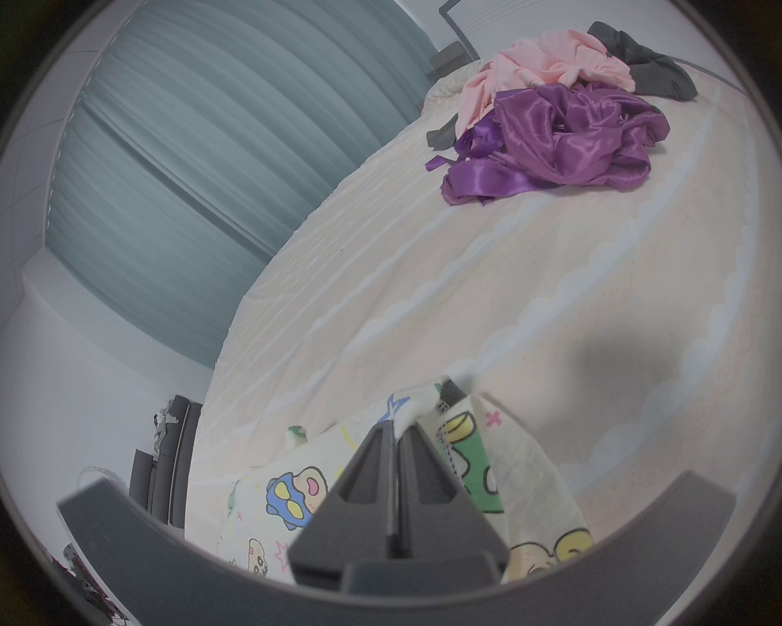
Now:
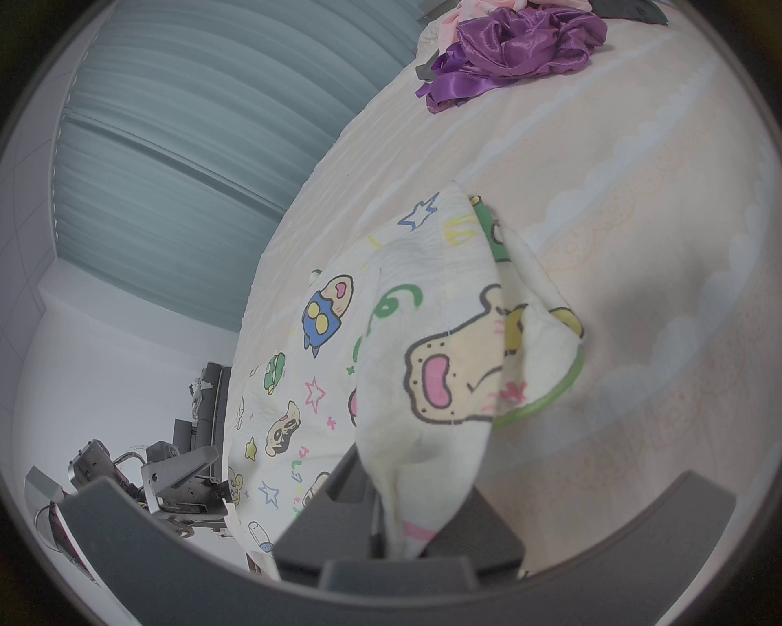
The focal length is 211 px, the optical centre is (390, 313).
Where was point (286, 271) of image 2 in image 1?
[265, 345]
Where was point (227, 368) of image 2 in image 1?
[196, 406]
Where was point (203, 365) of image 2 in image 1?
[170, 396]
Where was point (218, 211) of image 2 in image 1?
[206, 242]
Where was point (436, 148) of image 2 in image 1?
[456, 271]
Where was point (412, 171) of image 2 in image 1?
[424, 296]
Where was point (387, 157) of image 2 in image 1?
[390, 251]
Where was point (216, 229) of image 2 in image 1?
[202, 260]
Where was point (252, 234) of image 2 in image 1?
[237, 271]
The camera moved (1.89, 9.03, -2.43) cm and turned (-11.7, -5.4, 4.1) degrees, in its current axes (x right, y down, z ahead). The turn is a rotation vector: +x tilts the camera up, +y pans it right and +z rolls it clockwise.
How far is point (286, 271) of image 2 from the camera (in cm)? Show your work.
In image 1: (265, 345)
Lens distortion: too large to triangulate
Depth by eye ~ 43.4 cm
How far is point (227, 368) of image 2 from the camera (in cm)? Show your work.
In image 1: (196, 406)
Lens distortion: too large to triangulate
Depth by eye ~ 186.1 cm
